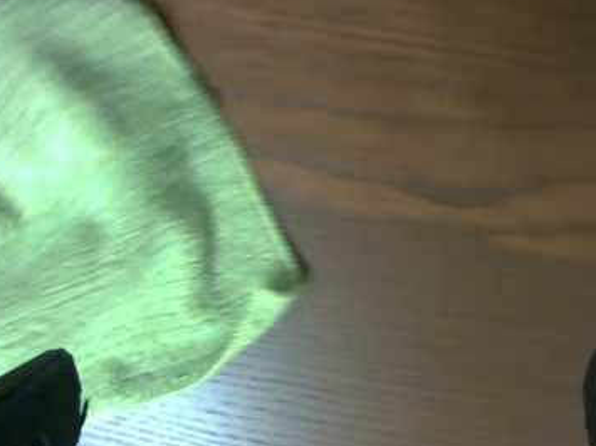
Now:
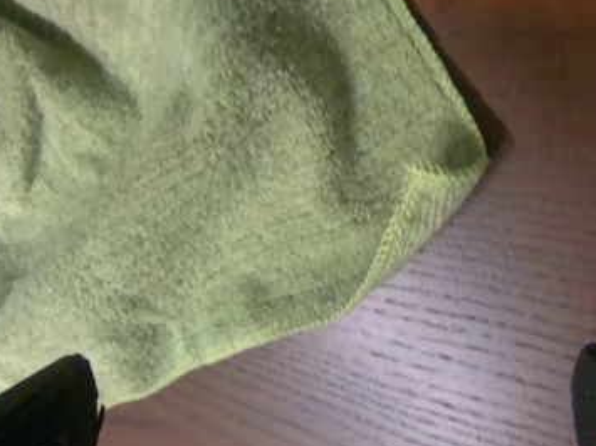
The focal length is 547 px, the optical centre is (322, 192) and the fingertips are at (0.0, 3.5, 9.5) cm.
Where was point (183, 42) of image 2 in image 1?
[100, 193]
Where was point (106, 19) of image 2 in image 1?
[9, 154]
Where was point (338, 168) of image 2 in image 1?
[201, 285]
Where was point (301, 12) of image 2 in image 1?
[186, 182]
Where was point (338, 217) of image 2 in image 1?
[197, 317]
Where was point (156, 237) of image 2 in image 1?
[53, 332]
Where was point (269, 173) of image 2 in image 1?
[146, 285]
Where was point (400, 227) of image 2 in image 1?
[246, 327]
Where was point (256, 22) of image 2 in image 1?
[160, 189]
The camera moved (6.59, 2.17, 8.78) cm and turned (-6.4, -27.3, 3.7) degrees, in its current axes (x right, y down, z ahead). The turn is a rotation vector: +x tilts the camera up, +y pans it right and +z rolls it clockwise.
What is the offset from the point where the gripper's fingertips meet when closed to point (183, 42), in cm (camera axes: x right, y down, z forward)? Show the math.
In image 1: (100, 193)
Lens distortion: small
With the camera's turn undone = (100, 193) rotated by (6.4, 27.3, -3.7) degrees = (370, 138)
Disparity in x = 370 - 183 = 187 px
Pixels from centre = 370 - 322 = 48 px
Depth = (focal length * move right - pixels from centre * move ahead) / disparity = (547 * 6.59 - 48 * 8.78) / 187 = (3604.73 - 421.44) / 187 = 3183.29 / 187 = 17.0 cm
Right of the camera = (x - centre x) * depth / focal length = (183 - 322) * 17.0 / 547 = -4.3 cm
Down from the camera = (y - centre y) * depth / focal length = (42 - 192) * 17.0 / 547 = -4.7 cm
Offset = (right, down, depth) - fingertips = (-4.3, -4.7, 17.0) - (0.0, 3.5, 9.5) = (-4.3, -8.2, 7.5) cm
If I closed now, would that point be between the fingertips? no
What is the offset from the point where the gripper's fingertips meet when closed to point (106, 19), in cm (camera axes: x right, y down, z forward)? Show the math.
In image 1: (9, 154)
Lens distortion: small
With the camera's turn undone = (9, 154) rotated by (6.4, 27.3, -3.7) degrees = (293, 110)
Disparity in x = 293 - 106 = 187 px
Pixels from centre = 293 - 322 = -29 px
Depth = (focal length * move right - pixels from centre * move ahead) / disparity = (547 * 6.59 - (-29) * 8.78) / 187 = (3604.73 - (-254.62)) / 187 = 3859.35 / 187 = 20.6 cm
Right of the camera = (x - centre x) * depth / focal length = (106 - 322) * 20.6 / 547 = -8.1 cm
Down from the camera = (y - centre y) * depth / focal length = (19 - 192) * 20.6 / 547 = -6.5 cm
Offset = (right, down, depth) - fingertips = (-8.1, -6.5, 20.6) - (0.0, 3.5, 9.5) = (-8.1, -10.0, 11.1) cm
If I closed now, would that point be between the fingertips? no
